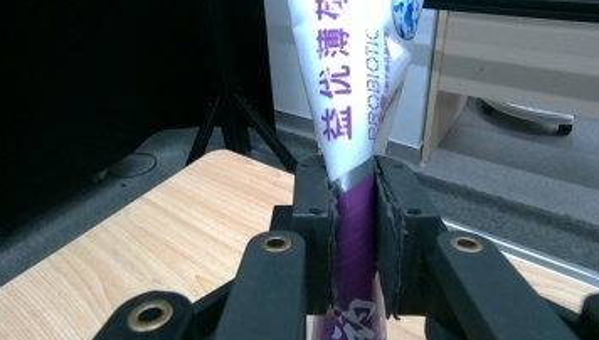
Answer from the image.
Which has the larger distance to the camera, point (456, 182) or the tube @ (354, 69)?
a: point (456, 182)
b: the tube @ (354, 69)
a
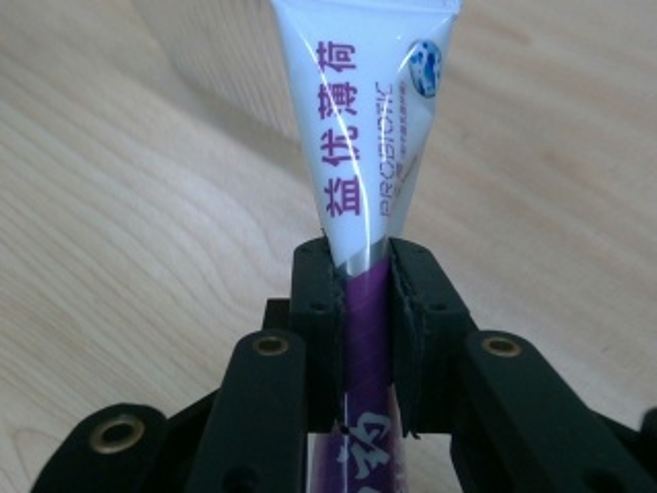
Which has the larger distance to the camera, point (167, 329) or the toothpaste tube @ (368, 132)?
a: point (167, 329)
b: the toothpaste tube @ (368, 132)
a
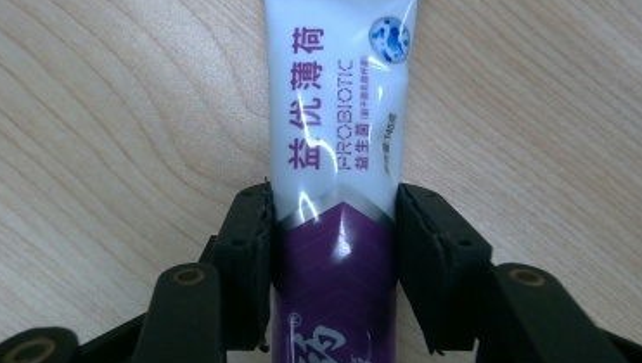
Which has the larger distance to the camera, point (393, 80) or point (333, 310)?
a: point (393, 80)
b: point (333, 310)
a
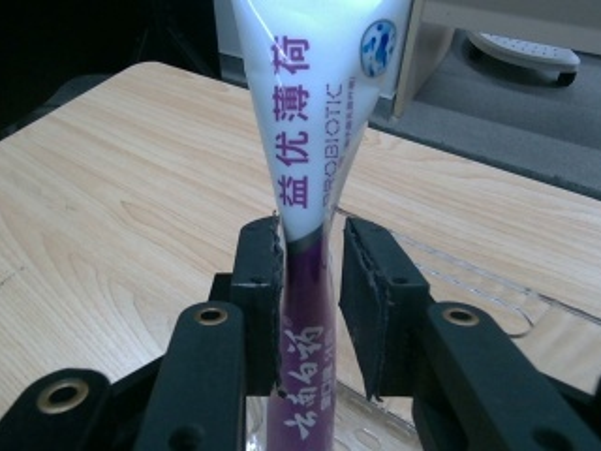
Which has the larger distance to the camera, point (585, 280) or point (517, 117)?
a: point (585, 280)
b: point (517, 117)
b
